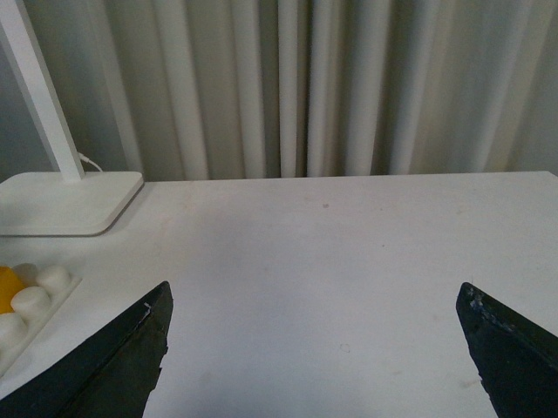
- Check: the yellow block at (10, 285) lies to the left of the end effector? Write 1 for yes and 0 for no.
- 1
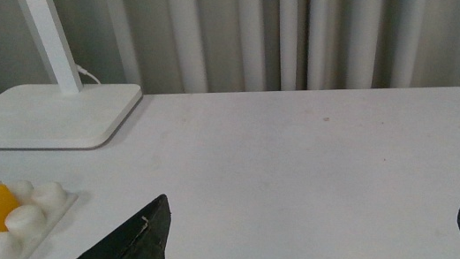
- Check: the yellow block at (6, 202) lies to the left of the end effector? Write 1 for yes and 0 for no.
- 1
